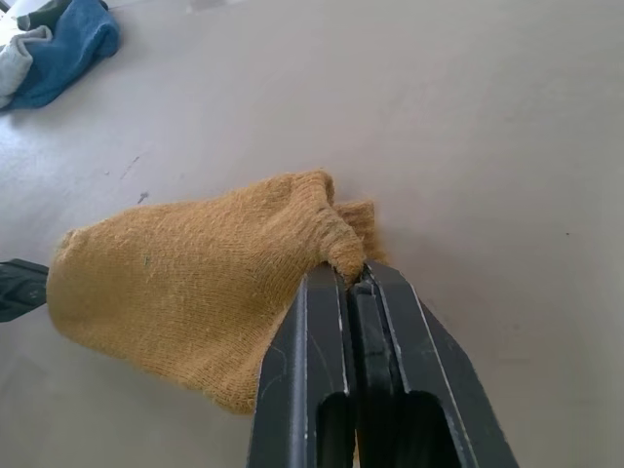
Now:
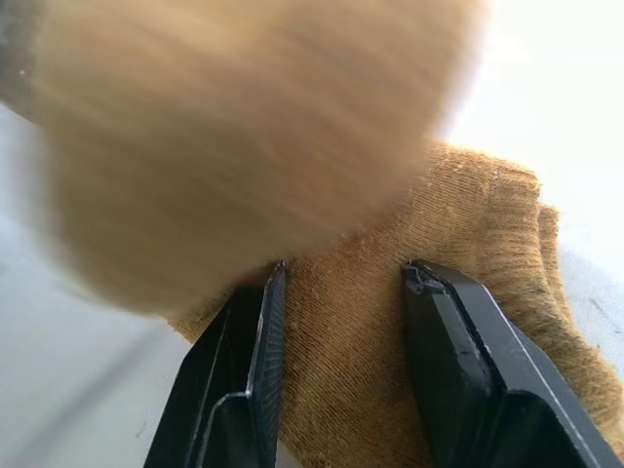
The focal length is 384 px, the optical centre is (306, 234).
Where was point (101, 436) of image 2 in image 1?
out of view
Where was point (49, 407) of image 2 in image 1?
out of view
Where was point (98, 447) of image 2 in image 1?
out of view
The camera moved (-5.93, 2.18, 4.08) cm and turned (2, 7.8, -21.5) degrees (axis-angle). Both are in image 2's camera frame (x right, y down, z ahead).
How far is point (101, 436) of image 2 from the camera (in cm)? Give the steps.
Match in image 1: out of view, so can't triangulate
Depth by eye ≈ 9.4 cm
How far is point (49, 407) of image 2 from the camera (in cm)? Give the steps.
Match in image 1: out of view, so can't triangulate
Depth by eye ≈ 10.0 cm
